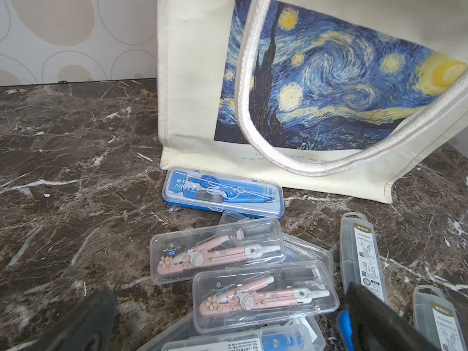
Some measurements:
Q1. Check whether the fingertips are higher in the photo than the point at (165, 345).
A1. Yes

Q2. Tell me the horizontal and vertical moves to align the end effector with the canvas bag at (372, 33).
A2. Right by 12.6 cm, up by 9.5 cm

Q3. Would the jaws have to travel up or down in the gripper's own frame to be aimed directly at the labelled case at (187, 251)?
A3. Down

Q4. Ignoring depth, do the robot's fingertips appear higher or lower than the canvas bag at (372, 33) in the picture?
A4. Lower

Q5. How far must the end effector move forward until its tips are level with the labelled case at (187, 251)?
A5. 11.1 cm

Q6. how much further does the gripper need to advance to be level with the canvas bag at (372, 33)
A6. 17.1 cm

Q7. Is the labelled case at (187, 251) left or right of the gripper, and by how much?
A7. Left by 4.3 cm

